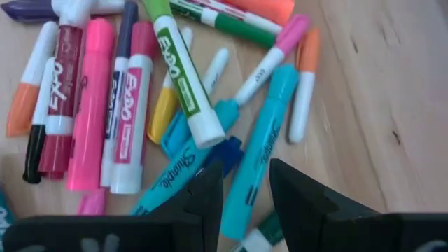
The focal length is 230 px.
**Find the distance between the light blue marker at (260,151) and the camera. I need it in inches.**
It's 6 inches away.

